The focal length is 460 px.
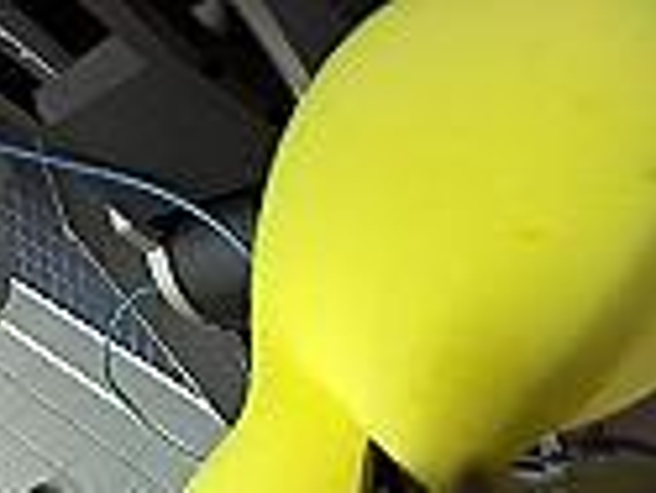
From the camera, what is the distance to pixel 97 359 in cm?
102.6

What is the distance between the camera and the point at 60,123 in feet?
0.698

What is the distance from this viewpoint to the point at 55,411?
2.960 ft

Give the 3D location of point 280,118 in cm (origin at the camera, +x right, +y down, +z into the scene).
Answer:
(-2.0, -5.6, 20.1)

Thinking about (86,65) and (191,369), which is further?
(191,369)

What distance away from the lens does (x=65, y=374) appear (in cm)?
96.8

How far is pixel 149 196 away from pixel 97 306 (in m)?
0.916

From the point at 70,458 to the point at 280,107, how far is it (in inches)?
35.29

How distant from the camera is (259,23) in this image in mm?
195

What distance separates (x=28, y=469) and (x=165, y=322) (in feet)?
2.054

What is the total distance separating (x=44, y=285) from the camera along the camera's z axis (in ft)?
3.660

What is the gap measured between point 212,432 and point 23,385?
39.8cm

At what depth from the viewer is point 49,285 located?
1.106 meters

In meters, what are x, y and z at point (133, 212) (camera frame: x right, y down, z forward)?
(-0.112, -0.020, 0.267)

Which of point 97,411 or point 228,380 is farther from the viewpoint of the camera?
point 97,411

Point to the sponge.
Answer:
(495, 238)

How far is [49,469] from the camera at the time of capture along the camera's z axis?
0.815m

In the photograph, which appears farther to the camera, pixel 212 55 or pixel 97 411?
pixel 97 411
